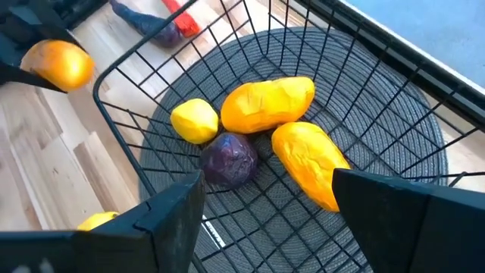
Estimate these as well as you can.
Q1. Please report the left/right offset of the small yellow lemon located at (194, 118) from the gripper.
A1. 3 inches to the left

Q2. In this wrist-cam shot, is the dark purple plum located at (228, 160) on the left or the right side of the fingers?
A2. left

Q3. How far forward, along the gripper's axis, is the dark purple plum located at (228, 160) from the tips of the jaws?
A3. approx. 6 inches

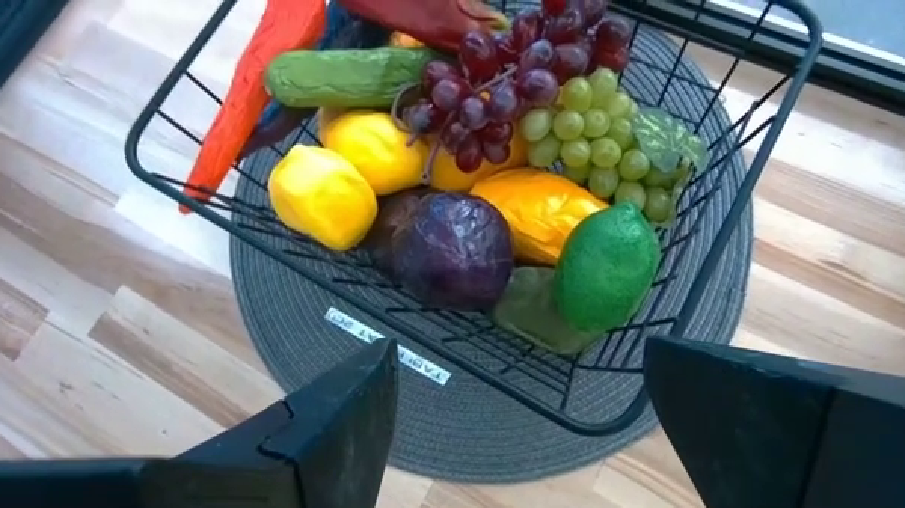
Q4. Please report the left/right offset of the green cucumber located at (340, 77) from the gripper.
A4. 3 inches to the left

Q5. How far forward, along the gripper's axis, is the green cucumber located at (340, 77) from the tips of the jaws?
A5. approx. 8 inches

